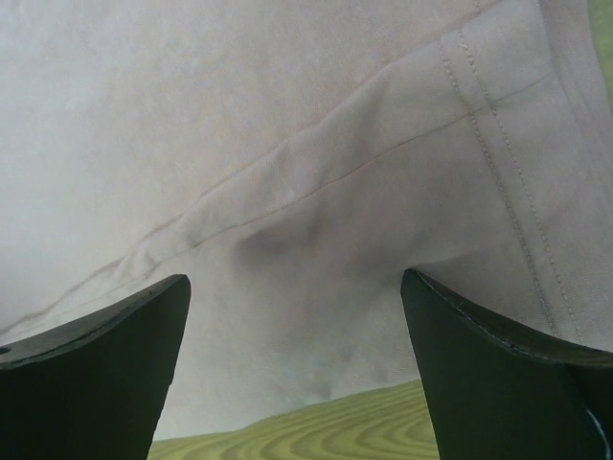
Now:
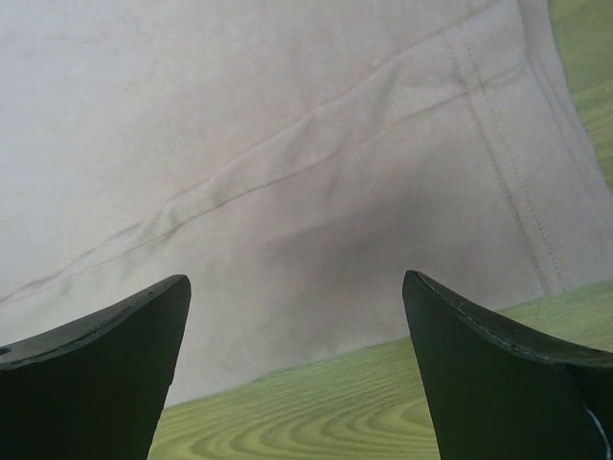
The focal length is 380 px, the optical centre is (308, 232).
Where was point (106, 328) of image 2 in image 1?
on the gripper
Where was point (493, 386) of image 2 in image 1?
on the gripper
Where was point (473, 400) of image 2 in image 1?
on the gripper
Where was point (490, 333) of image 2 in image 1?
on the gripper
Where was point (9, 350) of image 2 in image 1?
on the gripper
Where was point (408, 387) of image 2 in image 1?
hidden
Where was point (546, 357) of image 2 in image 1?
on the gripper
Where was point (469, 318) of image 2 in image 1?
on the gripper
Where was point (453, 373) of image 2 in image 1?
on the gripper
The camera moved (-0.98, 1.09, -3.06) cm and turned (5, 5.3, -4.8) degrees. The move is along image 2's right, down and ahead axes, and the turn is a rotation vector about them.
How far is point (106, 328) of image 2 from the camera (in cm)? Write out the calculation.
Same point in image 1: it moves with the camera, so can't triangulate
Depth by eye ≈ 9.0 cm
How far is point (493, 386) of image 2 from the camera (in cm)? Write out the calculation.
Same point in image 1: it moves with the camera, so can't triangulate
Depth by eye ≈ 7.7 cm
